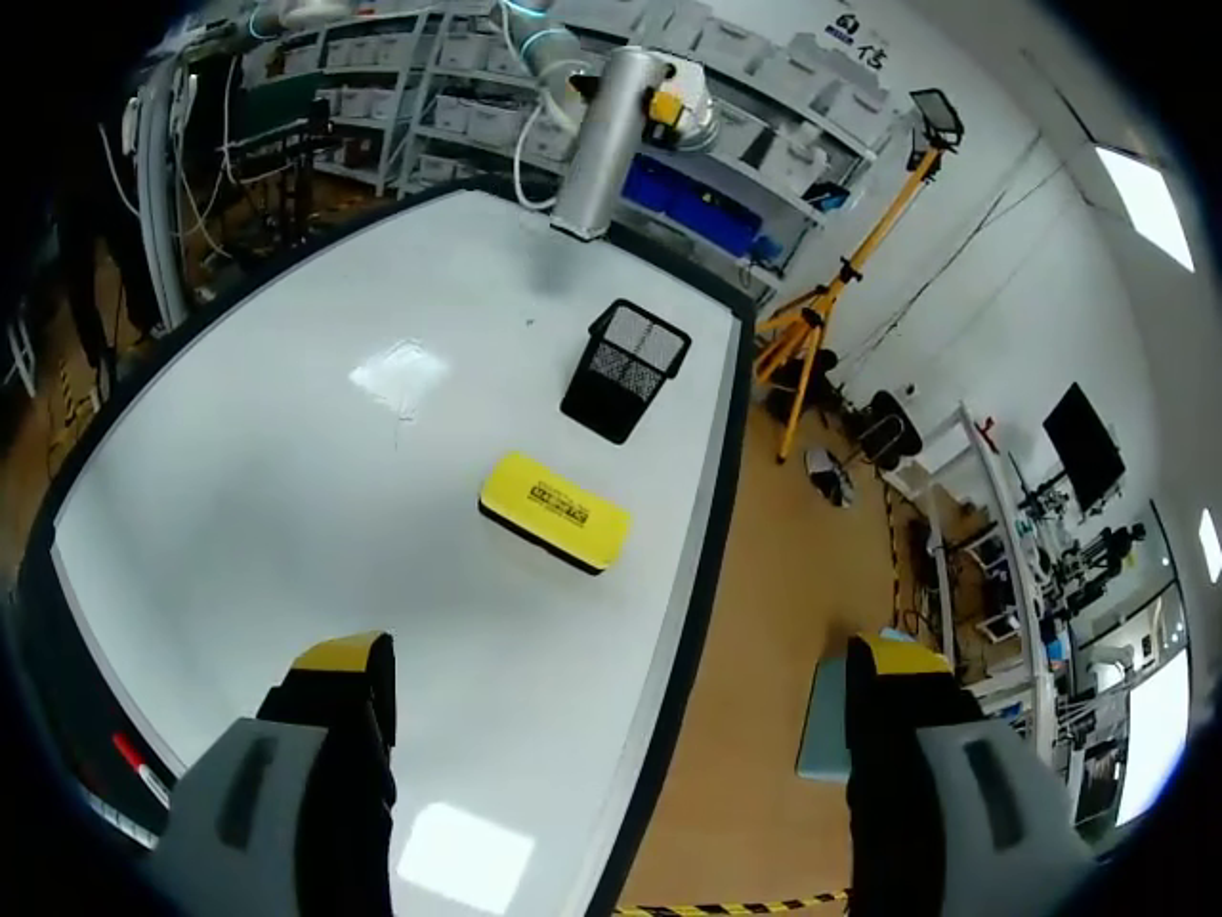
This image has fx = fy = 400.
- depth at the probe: 25.8 cm
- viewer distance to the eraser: 28.5 cm
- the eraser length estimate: 11.0 cm
